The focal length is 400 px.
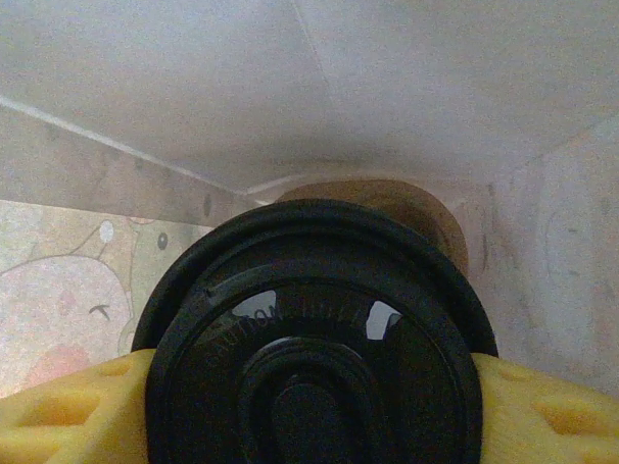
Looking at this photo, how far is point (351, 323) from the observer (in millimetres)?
76

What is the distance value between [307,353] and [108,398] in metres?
0.04

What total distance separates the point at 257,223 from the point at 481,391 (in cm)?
5.7

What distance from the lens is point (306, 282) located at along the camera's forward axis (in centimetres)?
7.5

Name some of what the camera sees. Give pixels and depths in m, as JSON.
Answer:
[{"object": "takeout coffee", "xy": [313, 354], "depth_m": 0.074}]

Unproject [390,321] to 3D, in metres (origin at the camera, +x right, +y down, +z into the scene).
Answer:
(0.015, 0.017, 0.075)

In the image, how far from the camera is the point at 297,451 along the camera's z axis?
0.250ft

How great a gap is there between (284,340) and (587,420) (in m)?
0.06

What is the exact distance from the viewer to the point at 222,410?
0.08 meters

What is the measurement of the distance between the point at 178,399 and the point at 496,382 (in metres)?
0.06

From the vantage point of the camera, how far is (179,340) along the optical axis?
0.247 ft

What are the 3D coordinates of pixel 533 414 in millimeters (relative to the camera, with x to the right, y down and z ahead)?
(37, 30, 66)

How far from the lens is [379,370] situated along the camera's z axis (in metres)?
0.08

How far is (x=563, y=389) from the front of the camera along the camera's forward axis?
74 millimetres

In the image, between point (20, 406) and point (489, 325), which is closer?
point (20, 406)

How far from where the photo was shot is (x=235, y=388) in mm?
77
